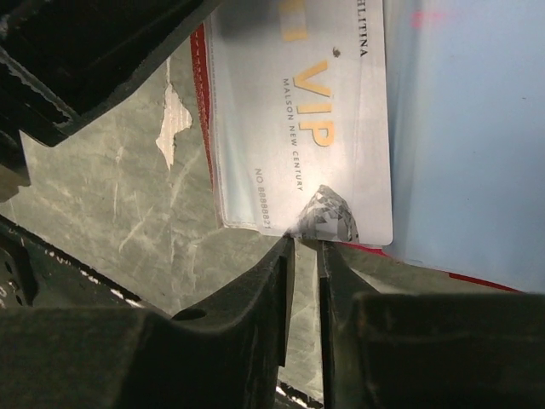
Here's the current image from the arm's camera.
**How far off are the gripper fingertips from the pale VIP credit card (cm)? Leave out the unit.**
5.0

